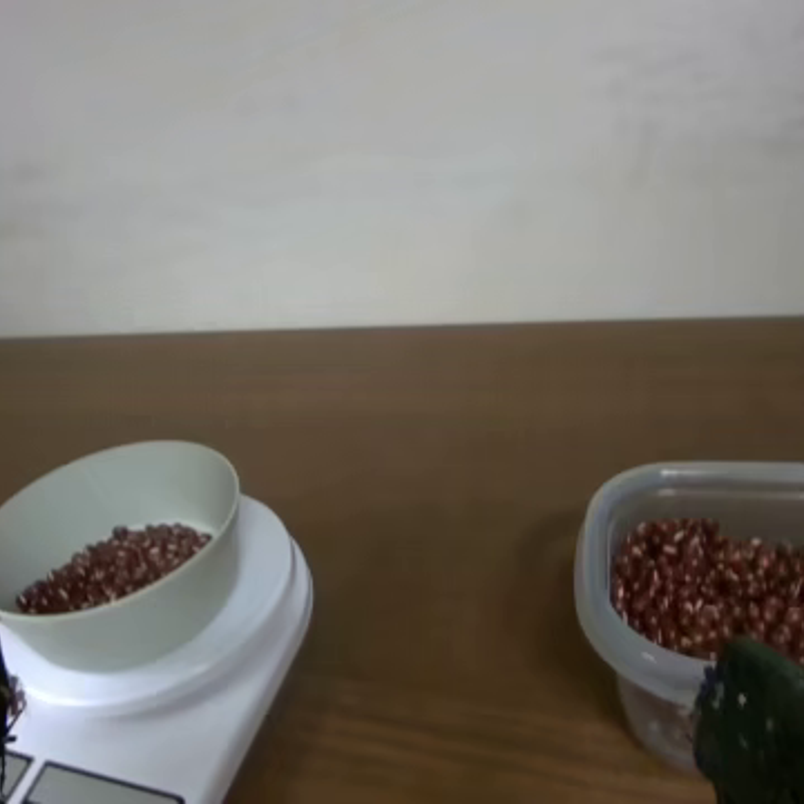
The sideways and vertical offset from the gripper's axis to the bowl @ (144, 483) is 11.5 cm left and 12.2 cm down.
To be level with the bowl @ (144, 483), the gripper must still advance 25.0 cm.
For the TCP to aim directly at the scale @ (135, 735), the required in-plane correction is 9.4 cm left and 17.4 cm down.
